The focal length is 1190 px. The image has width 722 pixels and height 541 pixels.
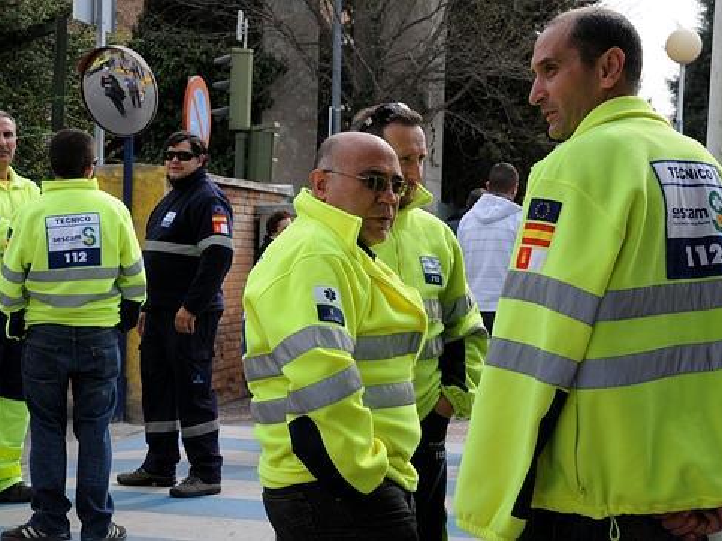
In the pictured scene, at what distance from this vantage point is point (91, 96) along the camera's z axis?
9401mm

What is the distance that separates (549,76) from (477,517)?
3.40 feet

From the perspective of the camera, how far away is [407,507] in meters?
3.50

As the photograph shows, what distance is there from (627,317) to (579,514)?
45 cm

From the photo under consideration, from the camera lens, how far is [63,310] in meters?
5.95

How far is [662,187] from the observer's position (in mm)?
2648

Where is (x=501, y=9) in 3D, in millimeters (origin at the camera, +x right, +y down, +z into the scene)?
(3154, -5857, 26857)

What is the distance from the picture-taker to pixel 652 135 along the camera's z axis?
2.72 m

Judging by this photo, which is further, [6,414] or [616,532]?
[6,414]

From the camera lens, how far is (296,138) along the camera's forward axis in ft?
93.8

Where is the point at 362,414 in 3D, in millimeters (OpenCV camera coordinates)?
(4, 387, 3200)

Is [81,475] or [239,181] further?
[239,181]

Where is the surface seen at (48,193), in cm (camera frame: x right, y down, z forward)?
(-159, -39, 605)

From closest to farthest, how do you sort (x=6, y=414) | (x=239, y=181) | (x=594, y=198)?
(x=594, y=198) → (x=6, y=414) → (x=239, y=181)

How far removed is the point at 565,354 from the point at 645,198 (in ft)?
1.26

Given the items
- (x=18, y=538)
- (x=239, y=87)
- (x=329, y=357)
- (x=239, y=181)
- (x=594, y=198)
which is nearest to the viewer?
(x=594, y=198)

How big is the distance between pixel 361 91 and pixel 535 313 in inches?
973

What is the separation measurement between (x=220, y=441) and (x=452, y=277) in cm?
519

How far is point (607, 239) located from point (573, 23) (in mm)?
562

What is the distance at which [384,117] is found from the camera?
452cm

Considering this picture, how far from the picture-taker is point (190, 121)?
11.9 m

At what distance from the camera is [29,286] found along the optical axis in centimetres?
598

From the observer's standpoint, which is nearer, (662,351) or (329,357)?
(662,351)
